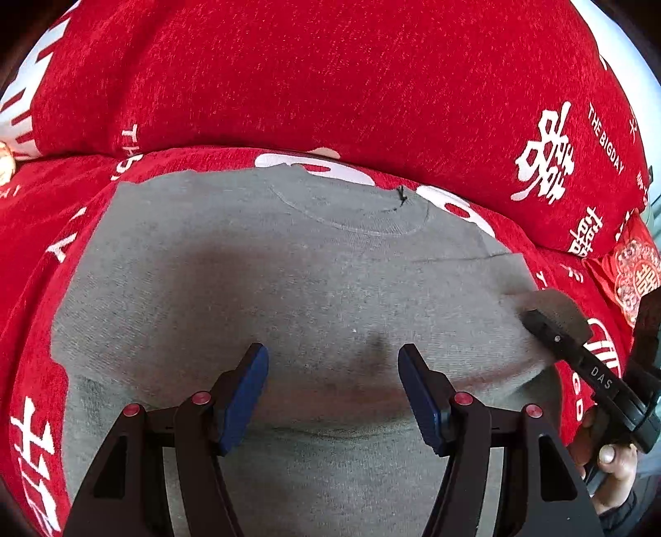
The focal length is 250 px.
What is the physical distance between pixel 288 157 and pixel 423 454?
305 mm

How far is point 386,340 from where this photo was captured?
0.513 feet

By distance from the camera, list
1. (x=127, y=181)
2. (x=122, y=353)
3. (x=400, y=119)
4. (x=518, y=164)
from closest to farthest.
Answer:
(x=122, y=353), (x=127, y=181), (x=400, y=119), (x=518, y=164)

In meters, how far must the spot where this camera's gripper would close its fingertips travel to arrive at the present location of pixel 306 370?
0.02

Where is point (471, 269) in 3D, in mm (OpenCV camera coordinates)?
(137, -12, 225)

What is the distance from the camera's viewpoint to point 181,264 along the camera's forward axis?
5.58 inches

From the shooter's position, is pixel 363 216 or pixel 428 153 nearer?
pixel 363 216

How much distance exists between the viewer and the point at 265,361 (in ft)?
0.36

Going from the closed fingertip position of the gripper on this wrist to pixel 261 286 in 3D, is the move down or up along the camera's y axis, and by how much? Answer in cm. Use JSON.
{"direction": "up", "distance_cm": 3.2}

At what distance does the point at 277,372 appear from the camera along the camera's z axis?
12.6 cm

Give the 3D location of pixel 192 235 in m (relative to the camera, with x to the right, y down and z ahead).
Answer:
(-0.098, -0.033, 0.157)

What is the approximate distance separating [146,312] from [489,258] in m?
0.32

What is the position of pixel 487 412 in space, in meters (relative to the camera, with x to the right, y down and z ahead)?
(0.050, 0.043, 0.064)

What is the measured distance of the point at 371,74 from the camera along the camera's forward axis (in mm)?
180

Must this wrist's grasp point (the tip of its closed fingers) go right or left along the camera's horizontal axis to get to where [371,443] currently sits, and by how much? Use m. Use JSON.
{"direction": "right", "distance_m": 0.021}

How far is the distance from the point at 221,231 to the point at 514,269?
308 mm

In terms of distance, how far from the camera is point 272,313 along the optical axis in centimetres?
14.4

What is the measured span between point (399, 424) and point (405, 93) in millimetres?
281

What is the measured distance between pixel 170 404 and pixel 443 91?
341 mm

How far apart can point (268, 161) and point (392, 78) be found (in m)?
0.16

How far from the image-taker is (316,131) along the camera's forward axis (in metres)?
0.24

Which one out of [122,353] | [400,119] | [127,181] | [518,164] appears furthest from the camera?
[518,164]

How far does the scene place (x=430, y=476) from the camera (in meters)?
0.11

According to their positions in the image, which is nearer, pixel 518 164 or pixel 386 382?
pixel 386 382

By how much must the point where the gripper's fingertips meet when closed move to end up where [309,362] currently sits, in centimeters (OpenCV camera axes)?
(-1.2, 1.0, 0.3)

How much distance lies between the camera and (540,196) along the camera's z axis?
0.996 ft

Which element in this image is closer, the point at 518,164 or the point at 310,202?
the point at 310,202
